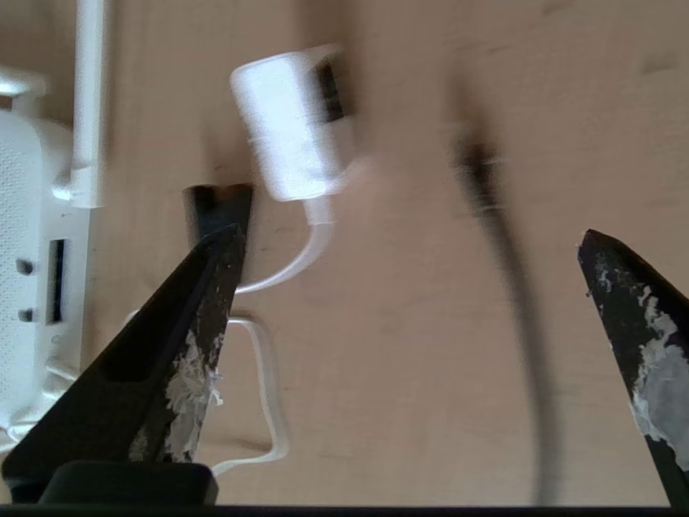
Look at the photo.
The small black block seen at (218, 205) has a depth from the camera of 260 mm.
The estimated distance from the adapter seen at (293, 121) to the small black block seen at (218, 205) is 90 mm.
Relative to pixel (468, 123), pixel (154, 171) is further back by 76 mm.
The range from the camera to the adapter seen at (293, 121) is 188 mm.
